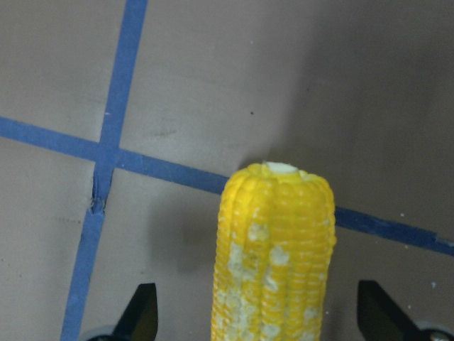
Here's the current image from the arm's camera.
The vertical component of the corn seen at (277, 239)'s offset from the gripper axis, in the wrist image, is 1.3 inches up.
